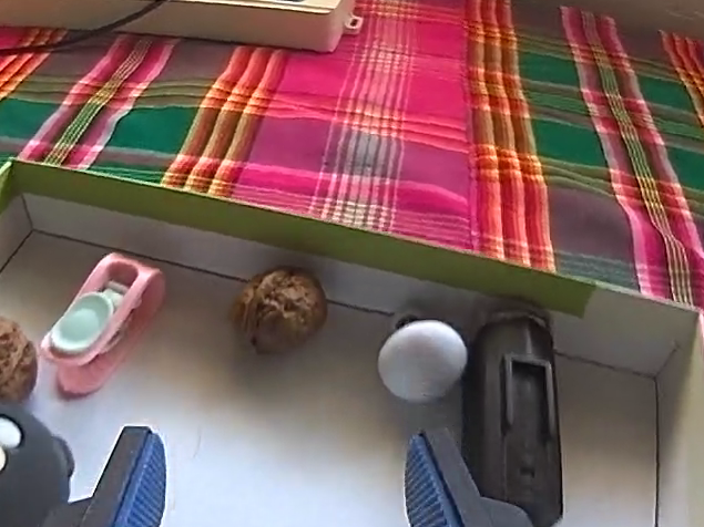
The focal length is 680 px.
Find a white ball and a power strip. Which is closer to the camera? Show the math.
White ball: at (422, 359), depth ≈ 18.7 cm
Power strip: at (298, 3), depth ≈ 34.2 cm
Depths: 18.7 < 34.2
Answer: white ball
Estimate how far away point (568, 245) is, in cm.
25.0
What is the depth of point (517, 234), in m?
0.254
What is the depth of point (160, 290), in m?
0.219
